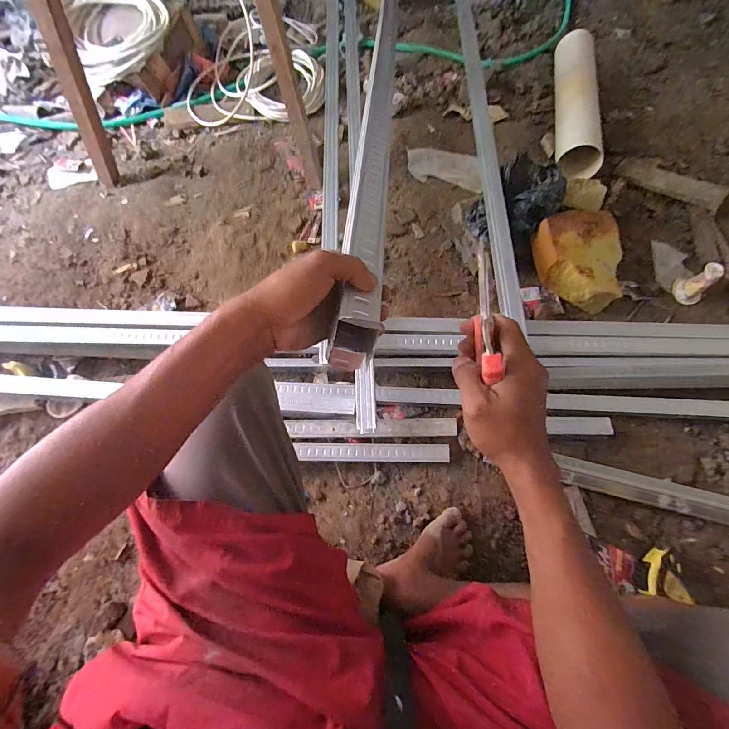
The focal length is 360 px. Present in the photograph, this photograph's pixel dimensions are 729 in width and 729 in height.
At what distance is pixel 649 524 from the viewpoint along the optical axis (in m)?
0.650

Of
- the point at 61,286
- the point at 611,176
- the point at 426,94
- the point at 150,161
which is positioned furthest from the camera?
the point at 426,94

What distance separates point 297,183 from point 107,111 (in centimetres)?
73.2

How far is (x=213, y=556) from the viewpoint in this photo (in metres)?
0.351

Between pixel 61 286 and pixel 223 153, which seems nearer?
pixel 61 286

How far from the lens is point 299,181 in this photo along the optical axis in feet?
3.665

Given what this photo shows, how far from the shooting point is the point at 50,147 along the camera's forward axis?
1.179 meters

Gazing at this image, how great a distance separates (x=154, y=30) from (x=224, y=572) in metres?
1.610

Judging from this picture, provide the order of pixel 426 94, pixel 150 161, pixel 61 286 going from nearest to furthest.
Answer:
pixel 61 286
pixel 150 161
pixel 426 94

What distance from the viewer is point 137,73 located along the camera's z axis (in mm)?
1213

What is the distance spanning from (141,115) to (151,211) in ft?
1.660

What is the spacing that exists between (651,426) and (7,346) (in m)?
1.424

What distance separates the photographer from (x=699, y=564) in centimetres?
66.4

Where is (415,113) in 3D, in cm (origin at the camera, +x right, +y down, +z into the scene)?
(17.7, -87.2, 126.2)

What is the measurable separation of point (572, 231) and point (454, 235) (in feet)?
0.900

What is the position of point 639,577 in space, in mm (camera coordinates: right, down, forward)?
(458, 355, 605)

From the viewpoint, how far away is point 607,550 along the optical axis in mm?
623

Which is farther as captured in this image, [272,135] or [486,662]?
[272,135]

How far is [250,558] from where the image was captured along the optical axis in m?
0.355

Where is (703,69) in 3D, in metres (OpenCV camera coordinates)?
(1.175, -1.022, 1.259)

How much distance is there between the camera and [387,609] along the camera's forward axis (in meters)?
0.532

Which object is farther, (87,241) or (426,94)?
(426,94)

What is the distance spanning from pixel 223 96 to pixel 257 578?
59.34 inches
